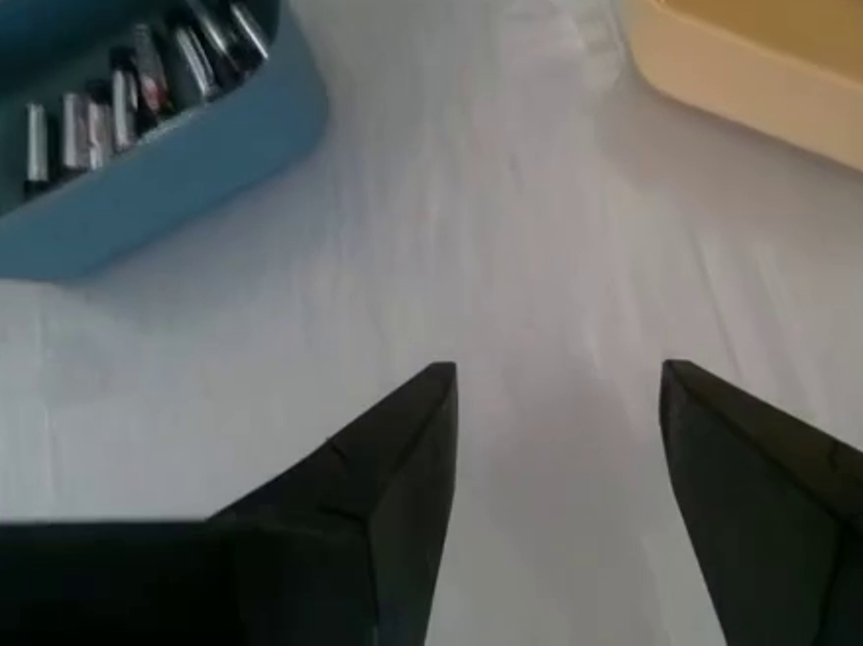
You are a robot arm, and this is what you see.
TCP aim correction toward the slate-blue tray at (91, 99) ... Left by 7 in / up by 2 in
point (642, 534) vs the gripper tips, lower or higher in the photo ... Lower
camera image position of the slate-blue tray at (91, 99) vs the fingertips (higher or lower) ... Higher
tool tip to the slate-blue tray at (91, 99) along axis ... 6 in
